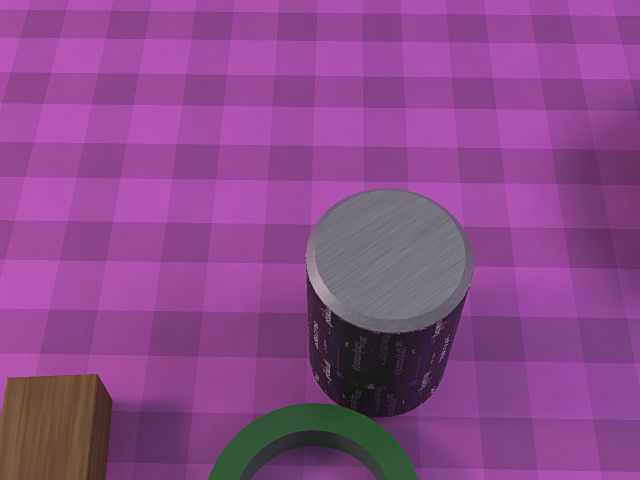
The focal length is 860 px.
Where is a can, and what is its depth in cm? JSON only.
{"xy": [384, 299], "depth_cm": 36.4}
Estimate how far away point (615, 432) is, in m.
0.447
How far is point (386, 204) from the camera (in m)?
0.390
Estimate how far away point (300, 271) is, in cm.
49.8
